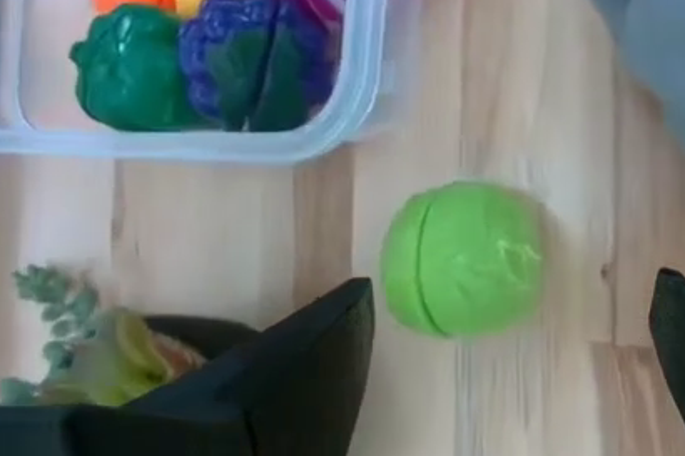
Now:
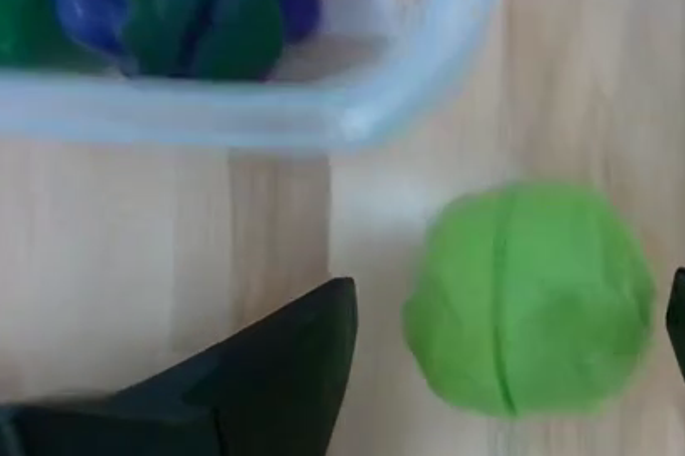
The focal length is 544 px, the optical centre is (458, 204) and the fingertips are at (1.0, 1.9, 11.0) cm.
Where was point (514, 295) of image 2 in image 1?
[428, 256]
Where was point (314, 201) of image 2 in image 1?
[343, 202]
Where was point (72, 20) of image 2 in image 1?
[195, 101]
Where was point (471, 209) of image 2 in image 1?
[415, 201]
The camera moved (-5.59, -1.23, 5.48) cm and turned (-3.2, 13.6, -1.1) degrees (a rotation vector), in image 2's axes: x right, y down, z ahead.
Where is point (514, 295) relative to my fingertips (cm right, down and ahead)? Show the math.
In image 1: (428, 256)
Lens distortion: small
With the camera's turn undone = (428, 256) rotated by (3.2, -13.6, 1.1) degrees = (294, 225)
Shift in x = 294 − 514 = -220 px
Pixels from centre = 294 − 458 = -164 px
Depth = (focal length × move right − pixels from centre × move ahead) / shift = (544 × (-5.59) − (-164) × 5.48) / (-220) = (-3040.96 − (-898.72)) / (-220) = -2142.24 / (-220) = 9.7 cm
Right of the camera = (x − centre x) × depth / focal length = (514 − 458) × 9.7 / 544 = 1.0 cm
Down from the camera = (y − centre y) × depth / focal length = (295 − 204) × 9.7 / 544 = 1.6 cm
Offset = (right, down, depth) − fingertips = (1.0, 1.6, 9.7) − (1.0, 1.9, 11.0) = (0.0, -0.3, -1.3) cm
Would closing now pinch that exact spot? yes
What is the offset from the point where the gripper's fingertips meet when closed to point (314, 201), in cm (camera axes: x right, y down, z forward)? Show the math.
In image 1: (343, 202)
Lens distortion: small
With the camera's turn undone = (343, 202) rotated by (3.2, -13.6, 1.1) degrees = (198, 166)
Shift in x = 198 − 314 = -116 px
Pixels from centre = 198 − 458 = -260 px
Depth = (focal length × move right − pixels from centre × move ahead) / shift = (544 × (-5.59) − (-260) × 5.48) / (-116) = (-3040.96 − (-1424.8)) / (-116) = -1616.16 / (-116) = 13.9 cm
Right of the camera = (x − centre x) × depth / focal length = (314 − 458) × 13.9 / 544 = -3.7 cm
Down from the camera = (y − centre y) × depth / focal length = (201 − 204) × 13.9 / 544 = -0.1 cm
Offset = (right, down, depth) − fingertips = (-3.7, -0.1, 13.9) − (1.0, 1.9, 11.0) = (-4.7, -2.0, 2.9) cm
Would closing now pinch that exact spot? no
